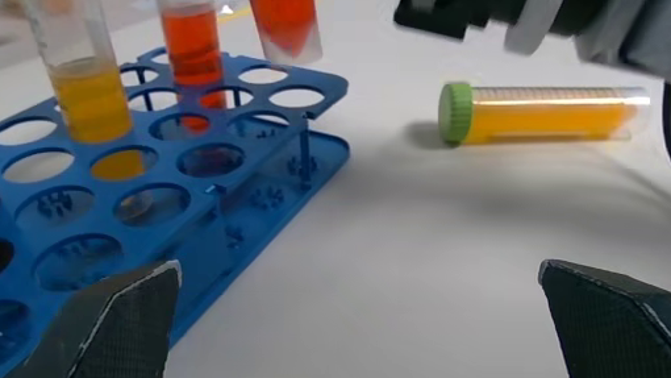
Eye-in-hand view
Determine whether the yellow test tube at (544, 113) is wider than 13 mm. (Y/N)
Answer: Y
Guess the length of the yellow test tube at (544, 113). No need to be exact.
Answer: 115 mm
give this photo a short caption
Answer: colorful test tubes and a blue rack
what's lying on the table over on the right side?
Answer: a tube of orange liquid with a green cap
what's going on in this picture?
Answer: a blue rack holding tubes of colored liquid sits on a white surface, with a capped tube lying beside it and dark gripper parts around the edges.
